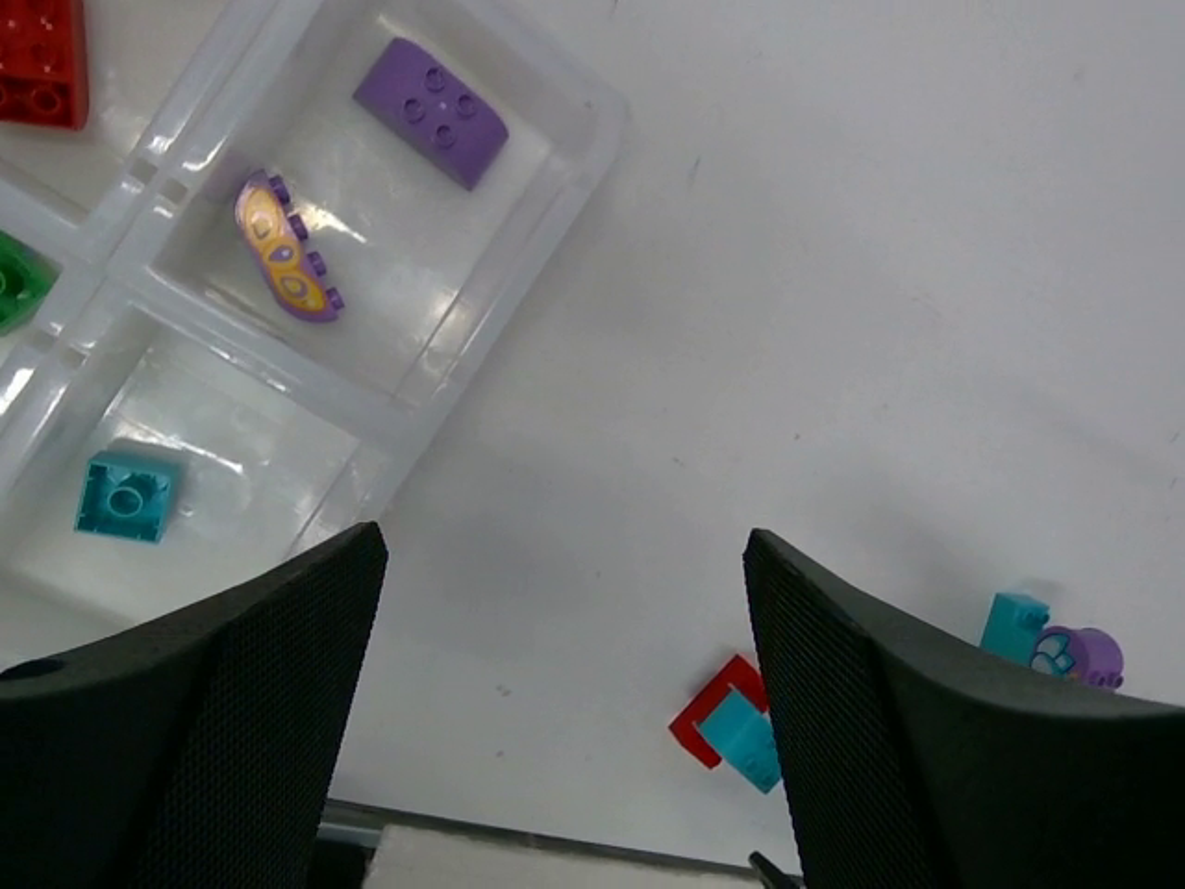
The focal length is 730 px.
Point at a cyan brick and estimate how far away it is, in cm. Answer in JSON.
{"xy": [126, 495], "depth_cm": 30.5}
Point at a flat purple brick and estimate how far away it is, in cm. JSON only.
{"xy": [432, 113], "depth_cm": 30.6}
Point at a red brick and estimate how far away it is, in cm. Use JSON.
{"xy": [41, 56], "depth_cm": 26.0}
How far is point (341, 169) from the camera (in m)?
0.318
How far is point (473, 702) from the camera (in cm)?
40.1
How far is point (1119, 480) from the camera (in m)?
0.521
